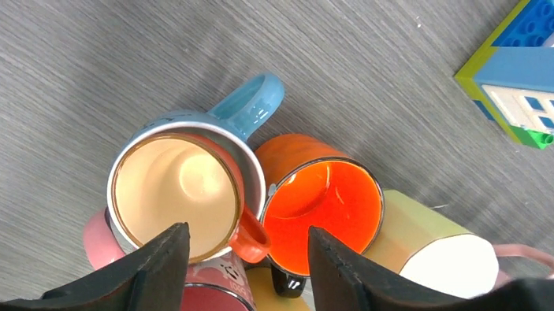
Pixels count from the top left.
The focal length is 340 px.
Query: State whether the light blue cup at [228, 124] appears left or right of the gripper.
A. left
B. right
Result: A
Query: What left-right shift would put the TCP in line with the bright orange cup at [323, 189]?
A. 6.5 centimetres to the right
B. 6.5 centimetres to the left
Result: A
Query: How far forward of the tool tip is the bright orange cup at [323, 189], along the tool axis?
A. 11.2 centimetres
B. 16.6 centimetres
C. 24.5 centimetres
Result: A
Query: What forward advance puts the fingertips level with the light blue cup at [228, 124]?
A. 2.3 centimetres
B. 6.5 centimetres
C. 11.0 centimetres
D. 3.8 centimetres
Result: B
